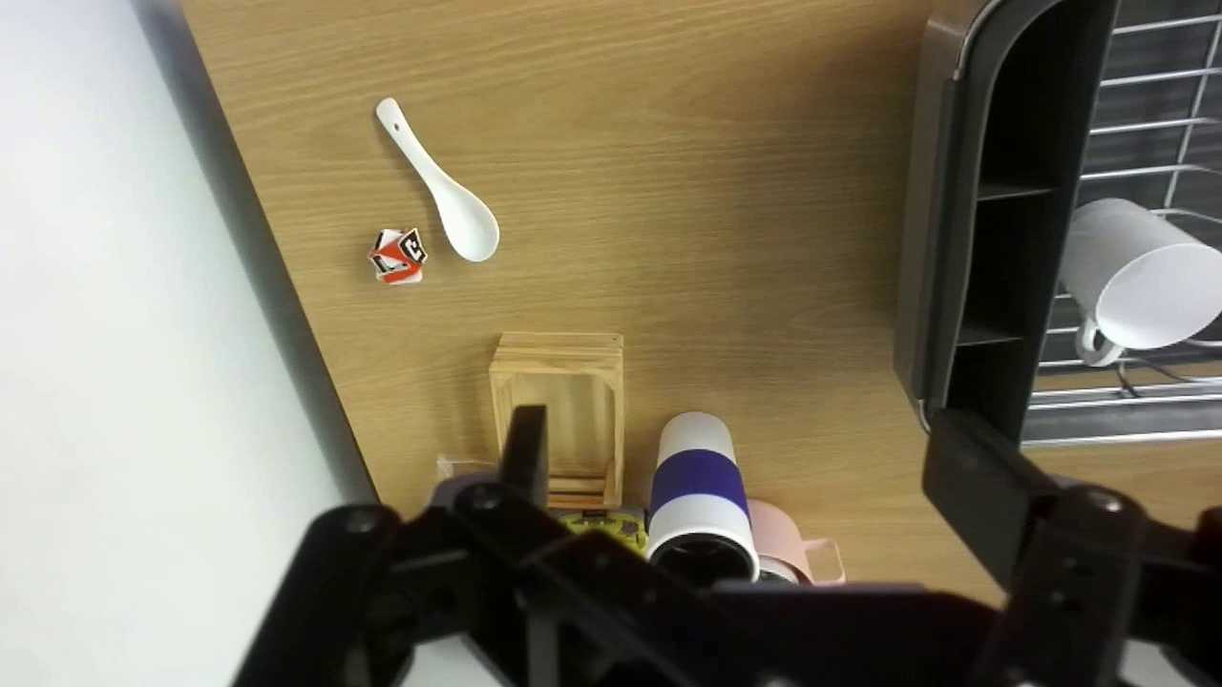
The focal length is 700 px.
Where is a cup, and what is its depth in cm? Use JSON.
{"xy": [1146, 277], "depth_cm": 42.5}
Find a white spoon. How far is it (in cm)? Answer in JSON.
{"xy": [445, 192], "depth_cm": 55.0}
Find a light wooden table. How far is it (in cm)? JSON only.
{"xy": [715, 192], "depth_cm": 55.5}
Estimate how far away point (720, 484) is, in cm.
58.9
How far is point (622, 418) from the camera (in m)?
0.624
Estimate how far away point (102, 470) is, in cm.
53.9
